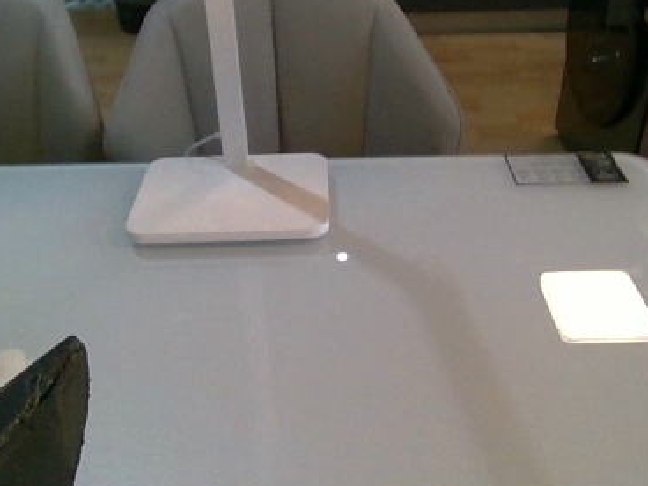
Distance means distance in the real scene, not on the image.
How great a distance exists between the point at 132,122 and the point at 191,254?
0.312 meters

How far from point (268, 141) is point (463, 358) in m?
0.596

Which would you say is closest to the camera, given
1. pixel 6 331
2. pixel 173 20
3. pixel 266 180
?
pixel 6 331

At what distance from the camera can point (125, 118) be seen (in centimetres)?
97.0

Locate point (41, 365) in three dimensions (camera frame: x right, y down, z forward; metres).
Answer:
(-0.037, 0.016, 0.091)

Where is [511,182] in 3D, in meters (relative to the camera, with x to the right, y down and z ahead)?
(0.228, -0.074, 0.853)

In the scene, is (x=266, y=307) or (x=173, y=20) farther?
(x=173, y=20)

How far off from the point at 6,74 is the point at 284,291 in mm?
630

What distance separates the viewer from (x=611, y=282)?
2.275ft

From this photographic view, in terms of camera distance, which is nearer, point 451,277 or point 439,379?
point 439,379

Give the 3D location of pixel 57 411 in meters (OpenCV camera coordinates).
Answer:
(-0.033, 0.021, 0.088)

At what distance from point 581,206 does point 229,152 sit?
41.5cm

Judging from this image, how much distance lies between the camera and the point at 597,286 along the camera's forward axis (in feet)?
2.259

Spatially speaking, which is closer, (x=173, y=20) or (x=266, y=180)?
(x=266, y=180)

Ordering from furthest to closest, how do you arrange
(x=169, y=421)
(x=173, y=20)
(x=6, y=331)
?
(x=173, y=20) → (x=6, y=331) → (x=169, y=421)

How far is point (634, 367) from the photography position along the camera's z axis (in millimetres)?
601

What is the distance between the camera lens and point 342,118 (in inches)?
42.44

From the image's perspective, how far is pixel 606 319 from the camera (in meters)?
0.651

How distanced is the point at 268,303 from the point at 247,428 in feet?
0.500

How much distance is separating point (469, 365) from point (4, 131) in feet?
2.659

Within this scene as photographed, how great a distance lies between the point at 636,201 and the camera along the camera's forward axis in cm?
81.2

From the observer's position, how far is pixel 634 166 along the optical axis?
0.873 m

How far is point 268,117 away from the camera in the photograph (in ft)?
3.593
